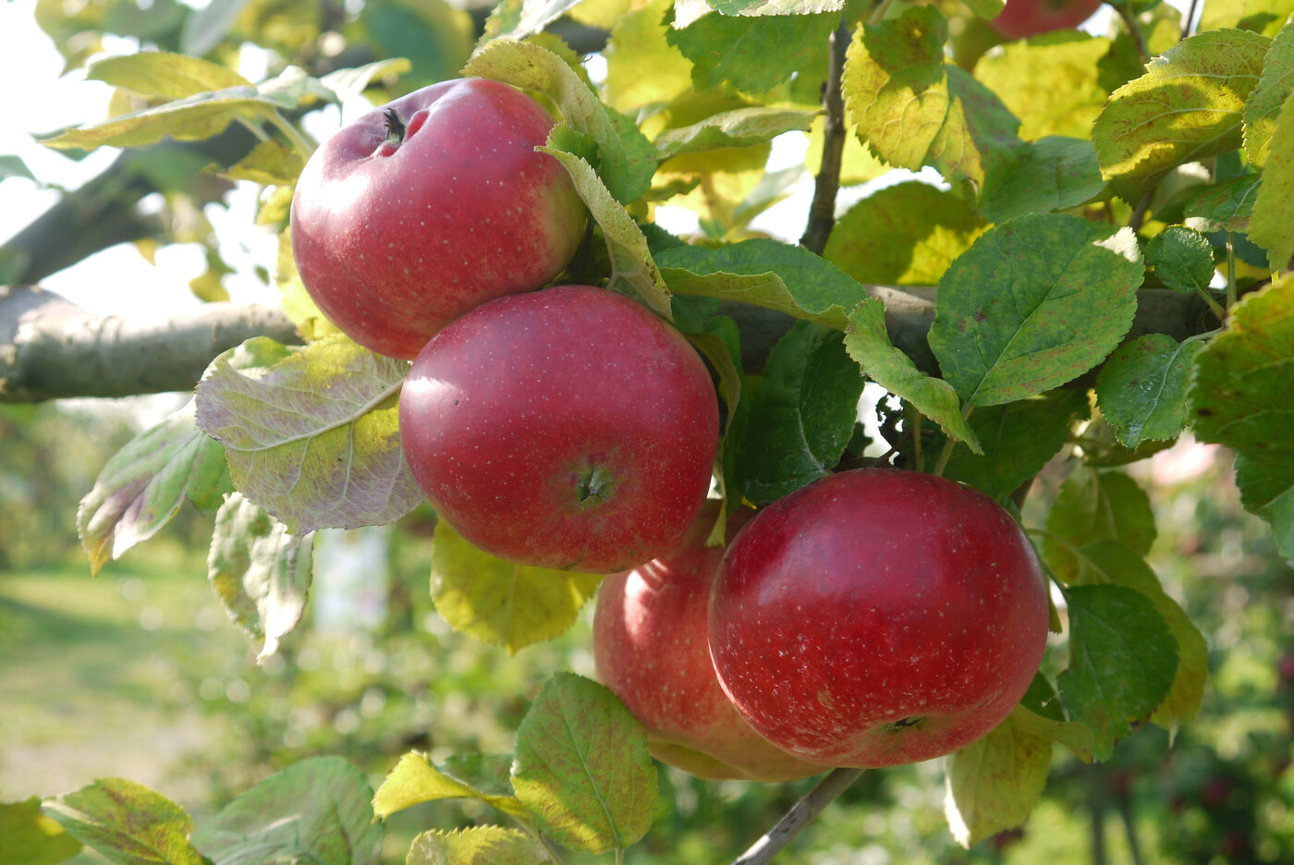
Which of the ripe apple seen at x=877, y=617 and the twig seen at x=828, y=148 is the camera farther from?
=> The twig
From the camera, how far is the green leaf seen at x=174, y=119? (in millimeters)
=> 375 mm
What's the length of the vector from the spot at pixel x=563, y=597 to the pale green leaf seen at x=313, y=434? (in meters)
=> 0.103 m
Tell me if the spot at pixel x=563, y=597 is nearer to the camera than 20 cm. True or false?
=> False
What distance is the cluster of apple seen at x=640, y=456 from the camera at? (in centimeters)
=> 29.0 cm
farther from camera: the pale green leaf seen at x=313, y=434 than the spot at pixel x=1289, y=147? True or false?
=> True
